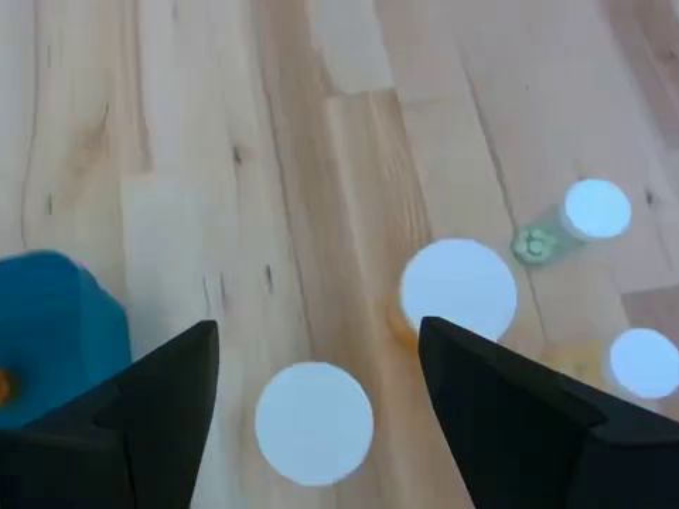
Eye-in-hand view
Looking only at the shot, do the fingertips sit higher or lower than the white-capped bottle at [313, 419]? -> higher
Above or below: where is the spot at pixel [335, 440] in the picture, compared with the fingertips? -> below
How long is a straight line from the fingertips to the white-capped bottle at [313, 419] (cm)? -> approx 7.9 cm
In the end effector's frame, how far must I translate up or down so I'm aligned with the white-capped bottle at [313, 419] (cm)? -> down by 6.2 cm
